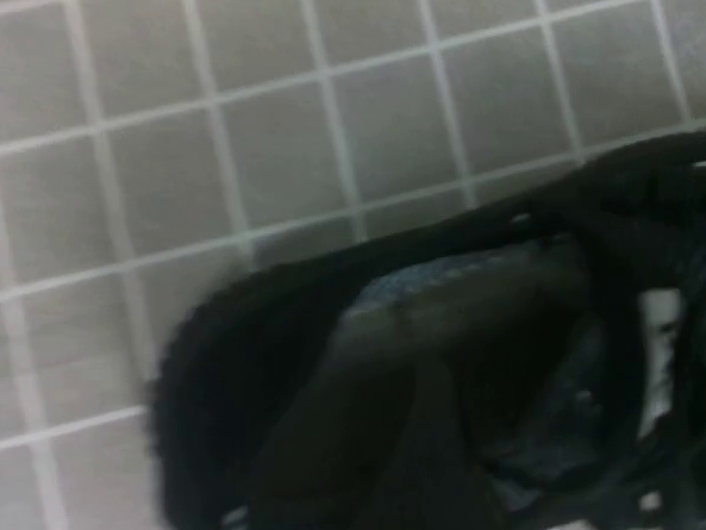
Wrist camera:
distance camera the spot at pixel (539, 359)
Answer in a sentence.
From the viewpoint of this photo, the spot at pixel (539, 359) is 9.4 inches away.

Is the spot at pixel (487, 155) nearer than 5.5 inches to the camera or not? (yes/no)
no

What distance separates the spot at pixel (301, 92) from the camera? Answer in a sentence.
The spot at pixel (301, 92) appears at a camera distance of 9.7 inches.

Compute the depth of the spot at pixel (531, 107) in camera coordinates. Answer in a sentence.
The range from the camera to the spot at pixel (531, 107) is 9.8 inches.

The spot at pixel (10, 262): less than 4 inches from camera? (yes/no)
no

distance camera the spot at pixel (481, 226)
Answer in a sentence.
Looking through the camera, the spot at pixel (481, 226) is about 9.2 inches away.

